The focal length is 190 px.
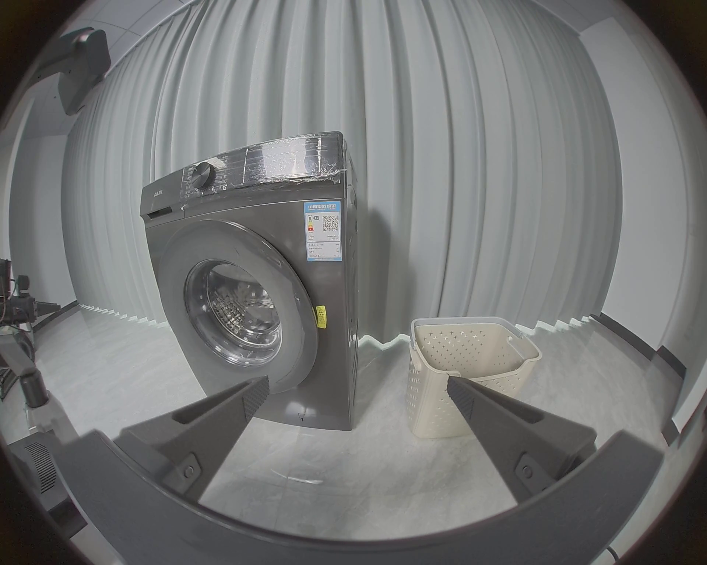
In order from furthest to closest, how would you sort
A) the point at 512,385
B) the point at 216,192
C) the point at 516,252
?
1. the point at 516,252
2. the point at 512,385
3. the point at 216,192

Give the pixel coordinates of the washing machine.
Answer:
(251, 286)

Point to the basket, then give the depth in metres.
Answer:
[472,368], 0.660 metres

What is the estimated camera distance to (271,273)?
36.7 centimetres

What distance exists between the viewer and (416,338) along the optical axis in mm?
630

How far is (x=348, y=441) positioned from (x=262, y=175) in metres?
0.781

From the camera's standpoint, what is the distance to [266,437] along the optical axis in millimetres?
520

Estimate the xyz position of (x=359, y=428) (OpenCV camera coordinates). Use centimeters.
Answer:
(1.7, 51.9, 57.5)

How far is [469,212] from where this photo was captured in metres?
0.807

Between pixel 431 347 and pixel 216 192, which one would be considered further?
pixel 431 347

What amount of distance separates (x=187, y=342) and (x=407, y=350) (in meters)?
0.979

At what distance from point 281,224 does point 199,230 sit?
212 millimetres

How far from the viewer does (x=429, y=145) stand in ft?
2.341

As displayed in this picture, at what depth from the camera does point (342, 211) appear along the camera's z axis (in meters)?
0.324

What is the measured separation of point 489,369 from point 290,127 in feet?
4.421

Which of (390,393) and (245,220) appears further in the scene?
(390,393)

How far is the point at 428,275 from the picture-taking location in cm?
92.8

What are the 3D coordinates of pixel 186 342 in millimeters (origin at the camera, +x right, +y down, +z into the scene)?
(-541, 195, 476)

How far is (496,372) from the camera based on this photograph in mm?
587
